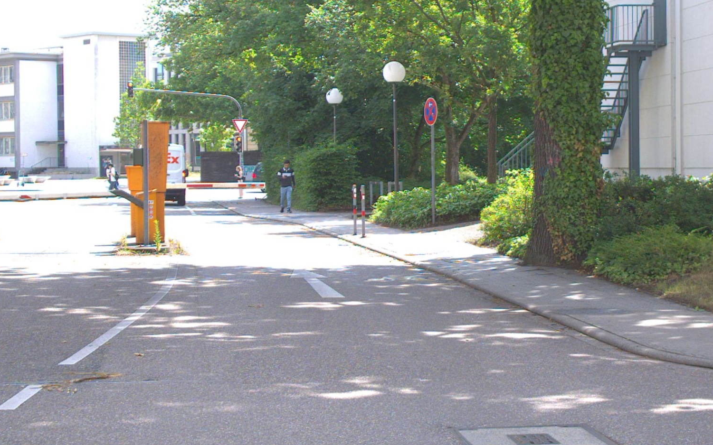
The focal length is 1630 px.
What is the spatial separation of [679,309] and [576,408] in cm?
623

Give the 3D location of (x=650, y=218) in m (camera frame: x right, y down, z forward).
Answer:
(3.73, -0.04, 20.59)

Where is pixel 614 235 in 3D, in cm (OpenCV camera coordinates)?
(326, 16, 2051)

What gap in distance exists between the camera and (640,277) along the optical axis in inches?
724

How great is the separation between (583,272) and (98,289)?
5.87m

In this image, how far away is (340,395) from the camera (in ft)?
34.0

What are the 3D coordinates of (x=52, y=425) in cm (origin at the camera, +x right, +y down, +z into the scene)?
(-171, 114, 921)

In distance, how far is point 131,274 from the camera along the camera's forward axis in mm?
20468

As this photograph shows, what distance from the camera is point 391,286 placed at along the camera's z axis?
1864cm

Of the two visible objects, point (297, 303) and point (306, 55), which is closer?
point (297, 303)

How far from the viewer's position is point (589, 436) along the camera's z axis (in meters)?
8.92

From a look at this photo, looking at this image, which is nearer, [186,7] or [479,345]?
[479,345]

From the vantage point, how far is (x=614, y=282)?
18500 millimetres

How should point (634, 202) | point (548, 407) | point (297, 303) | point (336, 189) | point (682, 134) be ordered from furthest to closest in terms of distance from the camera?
point (336, 189) → point (682, 134) → point (634, 202) → point (297, 303) → point (548, 407)

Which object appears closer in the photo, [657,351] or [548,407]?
[548,407]

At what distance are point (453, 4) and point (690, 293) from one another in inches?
974

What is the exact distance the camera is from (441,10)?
4050 centimetres

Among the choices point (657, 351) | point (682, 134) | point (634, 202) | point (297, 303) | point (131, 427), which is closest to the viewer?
point (131, 427)

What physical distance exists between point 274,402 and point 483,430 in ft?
4.78

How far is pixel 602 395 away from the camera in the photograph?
10.3 metres

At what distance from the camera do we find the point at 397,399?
10.3 m

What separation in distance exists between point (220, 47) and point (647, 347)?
59671mm

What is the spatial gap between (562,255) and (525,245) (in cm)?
343
